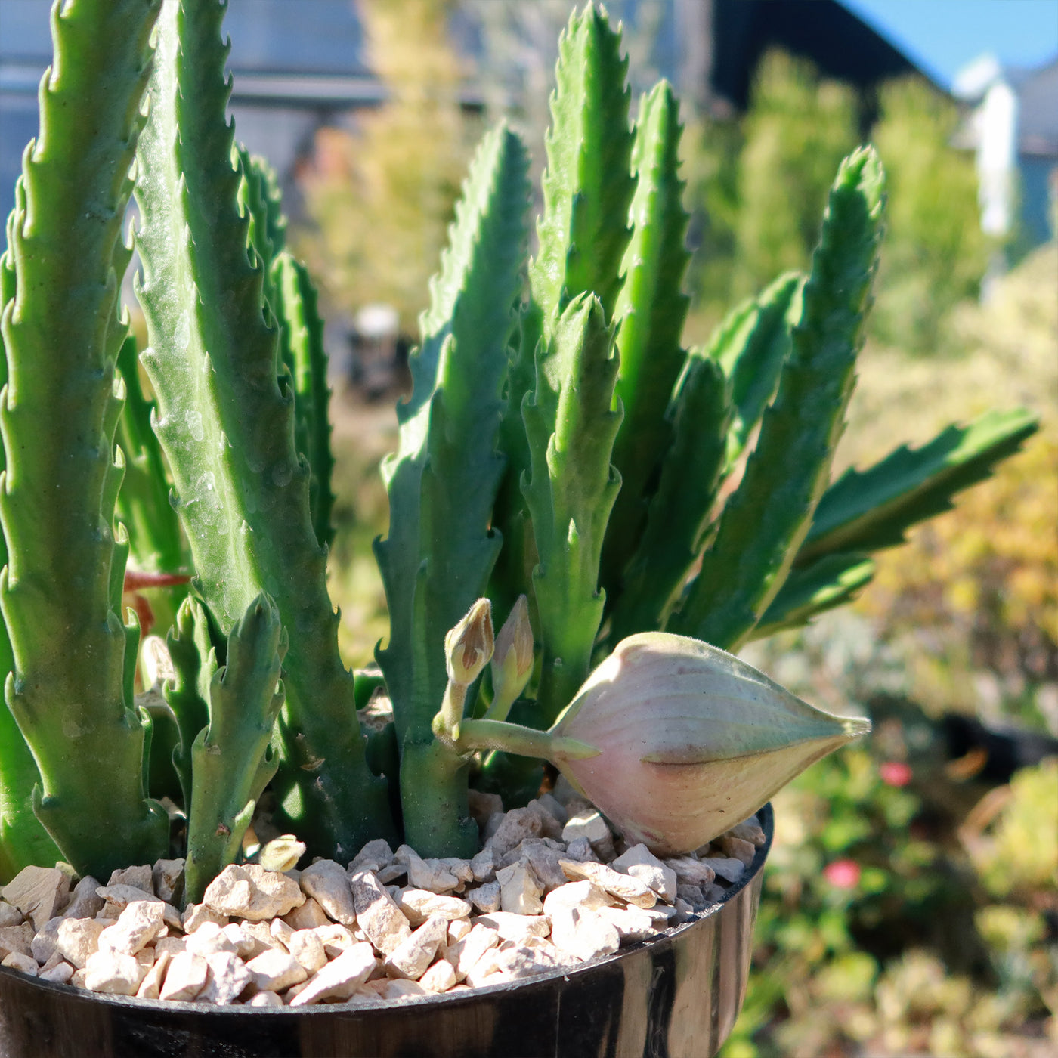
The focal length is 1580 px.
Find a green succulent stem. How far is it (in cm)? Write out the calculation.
Location: (450, 481)
Endpoints: (418, 851), (492, 131)
Size in pixels = √((492 - 418)² + (851 - 131)²) = 724 px
Actual size ≈ 18.7 cm
Depth = focal length × actual size / size in pixels = 1580 × 18.7 / 724 = 40.8 cm
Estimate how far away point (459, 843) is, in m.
0.38
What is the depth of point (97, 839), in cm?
35.5
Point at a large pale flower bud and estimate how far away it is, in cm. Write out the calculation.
Location: (688, 740)
Endpoints: (555, 733), (869, 727)
Size in pixels = √((869 - 555)² + (733 - 727)²) = 314 px
Actual size ≈ 7.0 cm
Depth = focal length × actual size / size in pixels = 1580 × 7.0 / 314 = 35.2 cm
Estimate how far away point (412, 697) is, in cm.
38.7
